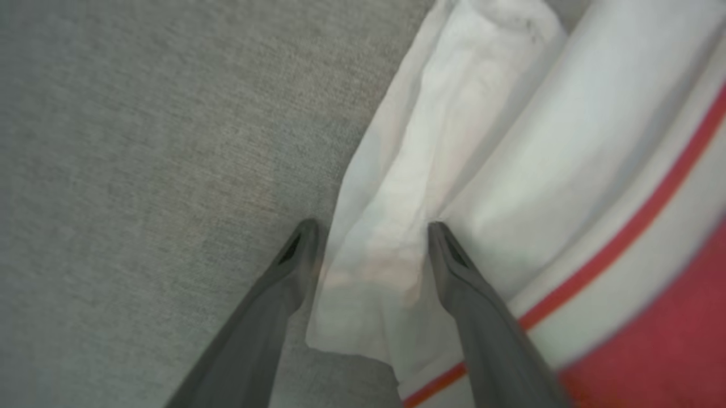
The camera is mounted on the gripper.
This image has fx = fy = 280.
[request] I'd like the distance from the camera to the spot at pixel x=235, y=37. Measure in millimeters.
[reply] Approx. 84 mm.
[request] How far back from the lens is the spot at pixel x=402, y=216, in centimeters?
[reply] Approx. 9.5 cm.
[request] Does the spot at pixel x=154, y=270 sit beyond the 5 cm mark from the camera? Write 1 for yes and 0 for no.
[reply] 1
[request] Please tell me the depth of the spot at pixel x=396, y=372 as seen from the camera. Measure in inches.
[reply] Approx. 4.2 in.
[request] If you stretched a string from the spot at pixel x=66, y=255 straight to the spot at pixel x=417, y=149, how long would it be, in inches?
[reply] Approx. 5.1 in.
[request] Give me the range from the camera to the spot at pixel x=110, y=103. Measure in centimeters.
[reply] Approx. 8.5 cm.
